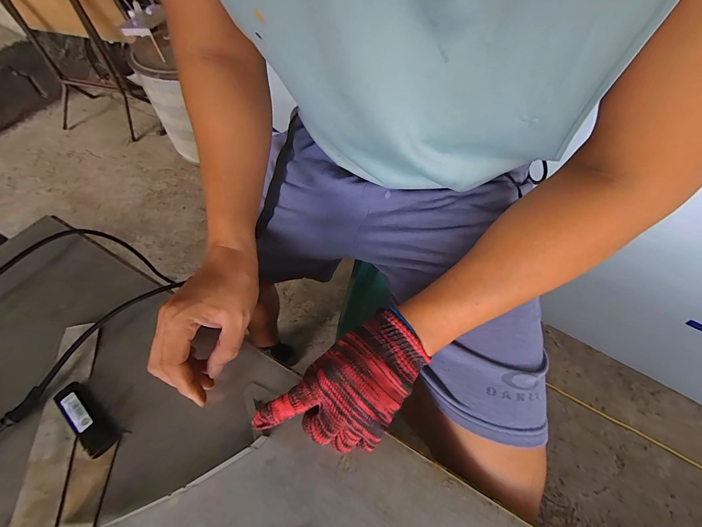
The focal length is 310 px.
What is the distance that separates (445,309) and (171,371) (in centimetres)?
25.2

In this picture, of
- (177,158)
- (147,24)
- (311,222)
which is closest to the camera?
(311,222)

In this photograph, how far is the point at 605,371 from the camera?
1.14m

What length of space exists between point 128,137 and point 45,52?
689 millimetres

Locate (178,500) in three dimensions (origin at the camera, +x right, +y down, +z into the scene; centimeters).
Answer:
(-15.3, 21.0, 27.7)

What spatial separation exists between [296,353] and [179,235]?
0.77 meters

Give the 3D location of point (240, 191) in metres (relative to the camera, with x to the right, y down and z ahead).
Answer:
(-0.121, -0.079, 0.342)

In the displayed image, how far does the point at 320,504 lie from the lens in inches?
11.03

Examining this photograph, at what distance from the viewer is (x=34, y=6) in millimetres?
1572

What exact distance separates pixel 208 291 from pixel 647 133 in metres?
0.35

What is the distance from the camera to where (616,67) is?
17.5cm

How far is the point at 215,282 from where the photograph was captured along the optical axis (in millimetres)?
297

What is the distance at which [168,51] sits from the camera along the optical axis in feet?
4.40

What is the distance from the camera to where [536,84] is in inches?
8.16

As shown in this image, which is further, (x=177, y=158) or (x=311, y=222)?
(x=177, y=158)

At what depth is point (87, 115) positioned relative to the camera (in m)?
1.85

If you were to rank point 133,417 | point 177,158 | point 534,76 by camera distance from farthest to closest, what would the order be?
1. point 177,158
2. point 133,417
3. point 534,76

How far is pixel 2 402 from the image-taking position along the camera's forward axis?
0.32 meters

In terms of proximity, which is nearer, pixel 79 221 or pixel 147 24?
pixel 147 24

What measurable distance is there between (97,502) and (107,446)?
43 millimetres

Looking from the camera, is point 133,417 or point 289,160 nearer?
point 133,417

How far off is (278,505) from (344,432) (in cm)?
8.8

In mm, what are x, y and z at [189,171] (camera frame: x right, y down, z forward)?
(-838, -476, 1625)
